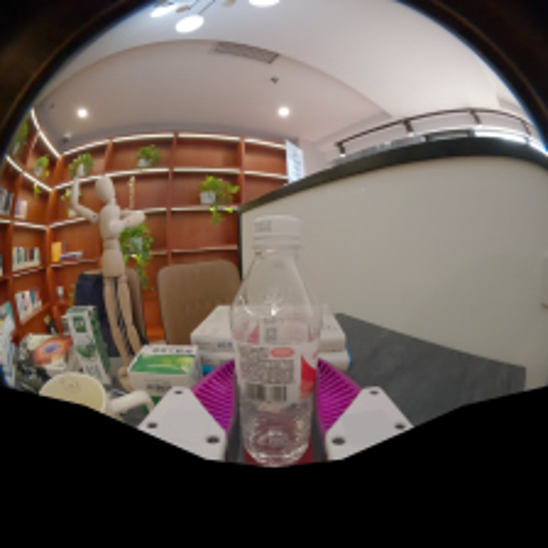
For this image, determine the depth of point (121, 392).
about 221 mm
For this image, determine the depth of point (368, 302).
about 509 mm
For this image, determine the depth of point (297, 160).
about 843 mm
